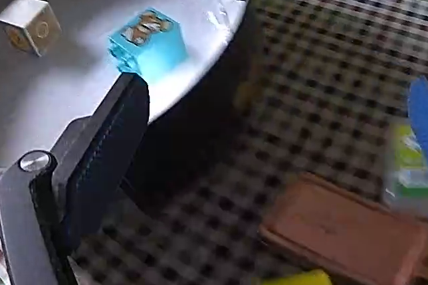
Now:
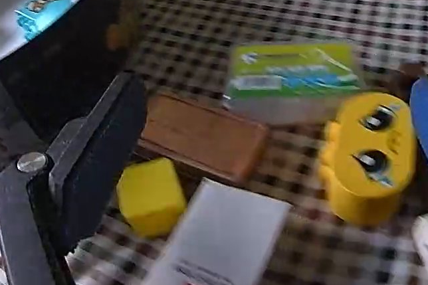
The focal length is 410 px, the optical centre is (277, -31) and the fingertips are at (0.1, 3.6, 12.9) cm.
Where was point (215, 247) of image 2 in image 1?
out of view
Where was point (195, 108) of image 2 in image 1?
[345, 198]
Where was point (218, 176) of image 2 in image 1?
out of view
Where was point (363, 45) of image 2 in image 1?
out of view
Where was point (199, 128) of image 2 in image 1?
[351, 226]
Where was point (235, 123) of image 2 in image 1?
[390, 220]
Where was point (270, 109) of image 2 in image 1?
out of view
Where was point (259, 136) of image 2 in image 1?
[420, 239]
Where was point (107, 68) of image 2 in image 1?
[230, 129]
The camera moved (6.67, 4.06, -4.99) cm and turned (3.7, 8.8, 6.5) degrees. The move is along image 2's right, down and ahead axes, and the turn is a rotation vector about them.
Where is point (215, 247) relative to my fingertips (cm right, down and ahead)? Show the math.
Same point in image 1: out of view, so can't triangulate
Depth ≈ 13.5 cm
Right of the camera ≈ -2.5 cm
Down from the camera ≈ 11.2 cm
From the fingertips = (right, down, depth) - fingertips = (-2.5, 11.2, 13.5) - (0.1, 3.6, 12.9) = (-2.6, 7.6, 0.6) cm
Between the fingers? no
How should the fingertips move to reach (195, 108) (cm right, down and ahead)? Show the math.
Same point in image 1: (345, 198)
Lens distortion: too large to triangulate
Depth ≈ 21.8 cm
Right of the camera ≈ -4.6 cm
Down from the camera ≈ 7.8 cm
From the fingertips = (right, down, depth) - fingertips = (-4.6, 7.8, 21.8) - (0.1, 3.6, 12.9) = (-4.7, 4.2, 8.9) cm
Between the fingers? no
